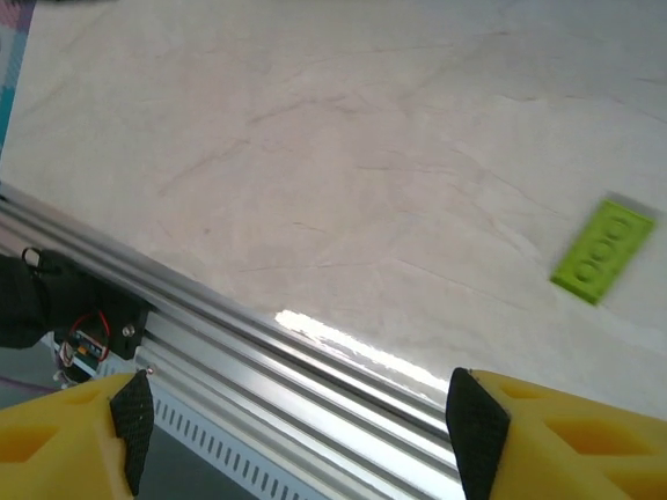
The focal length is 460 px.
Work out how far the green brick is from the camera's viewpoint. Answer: roughly 0.288 m
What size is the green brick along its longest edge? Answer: roughly 0.063 m
